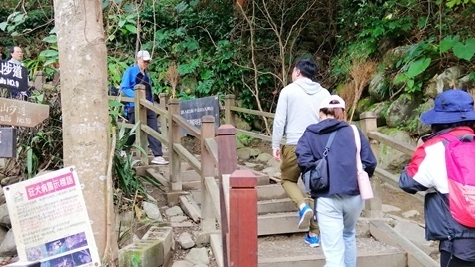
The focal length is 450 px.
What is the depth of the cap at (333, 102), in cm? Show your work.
Edges: (320, 103), (345, 104)
True span ~ 17.5 cm
Span in pixels = sqrt((345 - 320)**2 + (104 - 103)**2) = 25 px
Depth = focal length * true span / span in pixels = 450 * 17.5 / 25 = 315.0 cm
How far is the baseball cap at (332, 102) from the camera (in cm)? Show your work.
Edges: (320, 103), (345, 103)
True span ~ 17.3 cm
Span in pixels = 345 - 320 = 25 px
Depth = focal length * true span / span in pixels = 450 * 17.3 / 25 = 311.4 cm
